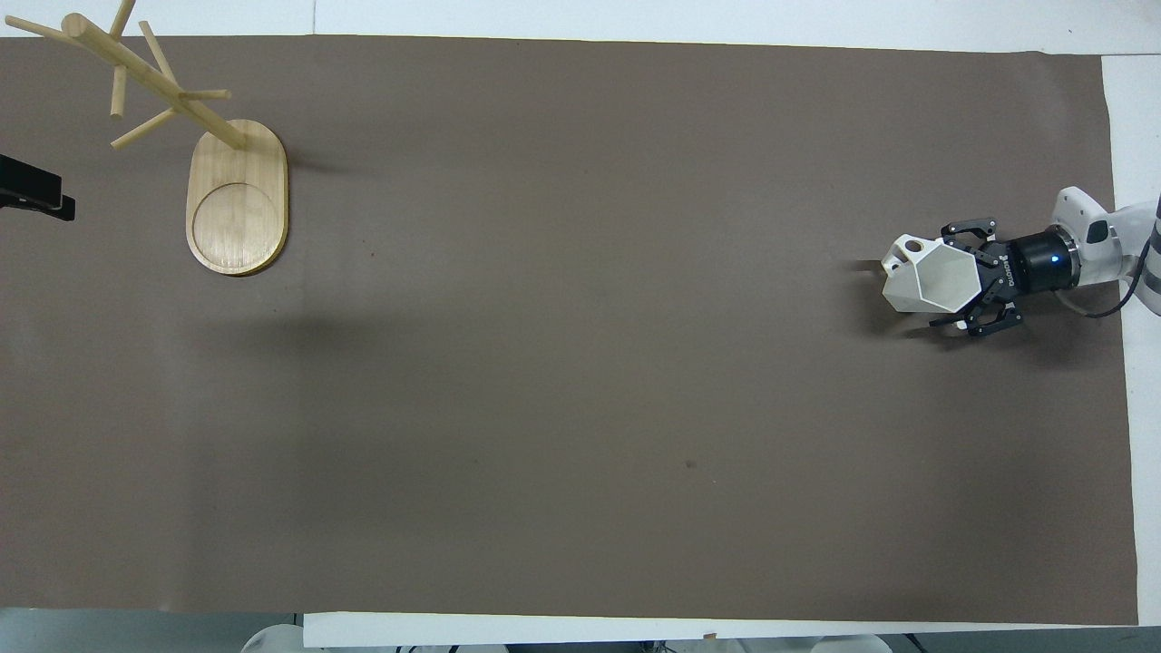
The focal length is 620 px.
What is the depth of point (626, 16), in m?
0.890
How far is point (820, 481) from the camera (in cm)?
83.7
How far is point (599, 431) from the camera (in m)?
0.842
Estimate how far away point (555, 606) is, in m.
0.819
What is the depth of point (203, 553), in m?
0.815
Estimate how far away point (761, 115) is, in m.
0.882
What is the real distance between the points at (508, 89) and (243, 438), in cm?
60.5
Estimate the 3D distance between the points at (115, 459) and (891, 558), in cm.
105.2
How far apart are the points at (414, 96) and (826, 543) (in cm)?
84.2
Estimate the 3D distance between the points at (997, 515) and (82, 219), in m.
1.332
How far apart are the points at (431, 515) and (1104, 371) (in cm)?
93.9
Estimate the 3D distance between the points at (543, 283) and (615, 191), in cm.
16.6
